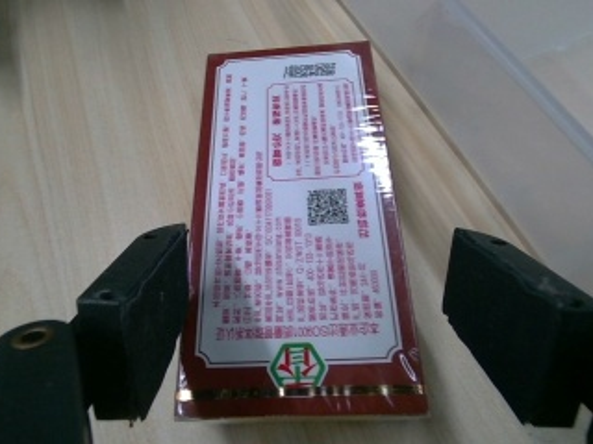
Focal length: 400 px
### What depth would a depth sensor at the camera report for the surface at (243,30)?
7.2 in

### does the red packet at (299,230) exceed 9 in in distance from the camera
No

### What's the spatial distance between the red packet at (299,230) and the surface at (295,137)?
1.3 in

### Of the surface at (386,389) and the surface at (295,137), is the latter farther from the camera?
Yes

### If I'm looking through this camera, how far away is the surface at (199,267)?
4.5 in

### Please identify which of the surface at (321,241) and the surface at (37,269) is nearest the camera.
The surface at (321,241)

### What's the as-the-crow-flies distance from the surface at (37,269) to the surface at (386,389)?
4.8 in

